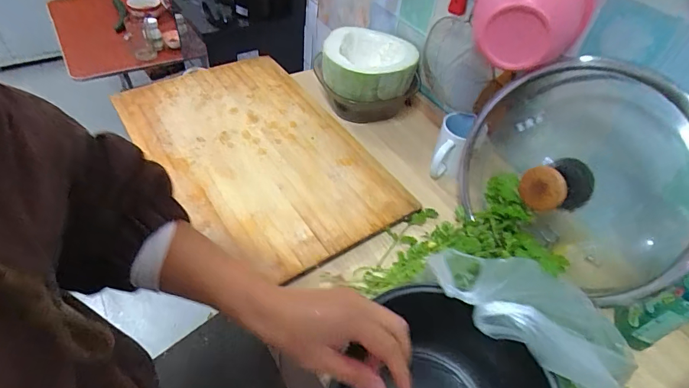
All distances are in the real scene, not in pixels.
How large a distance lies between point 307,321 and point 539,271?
325 mm

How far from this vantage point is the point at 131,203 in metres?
0.295

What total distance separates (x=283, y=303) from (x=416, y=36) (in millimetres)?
757

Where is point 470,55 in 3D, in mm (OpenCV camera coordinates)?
(207, -227, 651)

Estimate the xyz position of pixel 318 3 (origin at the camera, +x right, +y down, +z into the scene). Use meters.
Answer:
(-0.075, -0.555, 1.151)

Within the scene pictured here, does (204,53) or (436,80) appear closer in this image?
(436,80)

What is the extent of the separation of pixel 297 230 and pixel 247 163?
179mm

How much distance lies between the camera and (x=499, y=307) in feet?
1.129

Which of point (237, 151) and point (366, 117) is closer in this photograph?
point (237, 151)

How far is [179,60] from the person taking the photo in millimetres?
1382

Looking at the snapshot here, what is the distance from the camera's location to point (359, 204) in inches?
26.02

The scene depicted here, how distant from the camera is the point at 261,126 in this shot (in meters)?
0.773

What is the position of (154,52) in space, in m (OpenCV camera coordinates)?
(-0.687, -0.510, 1.428)

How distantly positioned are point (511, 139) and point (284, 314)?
0.566 m

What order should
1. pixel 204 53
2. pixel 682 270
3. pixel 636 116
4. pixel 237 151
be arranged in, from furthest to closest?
pixel 204 53 > pixel 237 151 > pixel 636 116 > pixel 682 270

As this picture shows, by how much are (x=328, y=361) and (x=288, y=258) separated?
31.0cm

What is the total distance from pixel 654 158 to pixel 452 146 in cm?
28.6

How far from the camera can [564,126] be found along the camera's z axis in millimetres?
648

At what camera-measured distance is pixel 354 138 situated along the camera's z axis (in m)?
0.792

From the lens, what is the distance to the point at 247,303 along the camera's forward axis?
0.989ft

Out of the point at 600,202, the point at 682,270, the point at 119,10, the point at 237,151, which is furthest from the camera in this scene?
the point at 119,10

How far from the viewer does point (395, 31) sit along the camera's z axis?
0.926 metres

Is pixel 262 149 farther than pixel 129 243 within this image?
Yes
